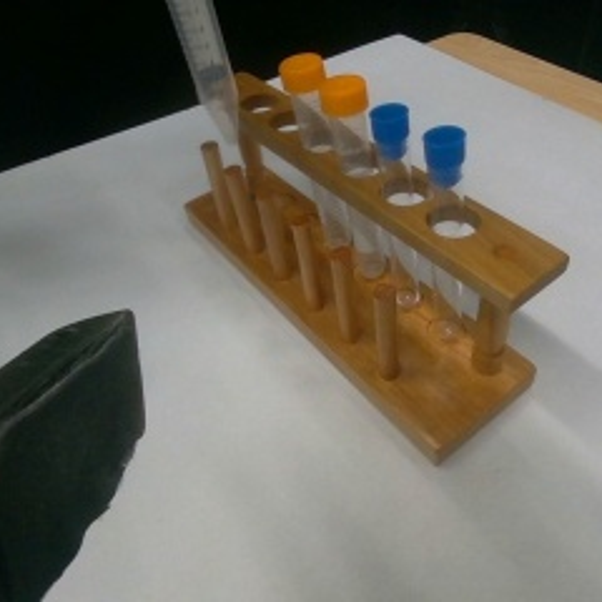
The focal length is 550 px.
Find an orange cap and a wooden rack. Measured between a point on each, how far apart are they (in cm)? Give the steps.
Orange cap: at (344, 101), depth ≈ 23.0 cm
Wooden rack: at (437, 382), depth ≈ 25.7 cm
Gap in the image plane ≈ 13.0 cm
Depth gap = 25.7 - 23.0 = 2.7 cm
Total distance = √(gap in the image plane² + depth gap²) = √(13.0² + 2.7²) = 13.3 cm
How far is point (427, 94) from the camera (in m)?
0.490
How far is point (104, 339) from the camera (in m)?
0.076
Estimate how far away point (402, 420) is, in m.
0.247
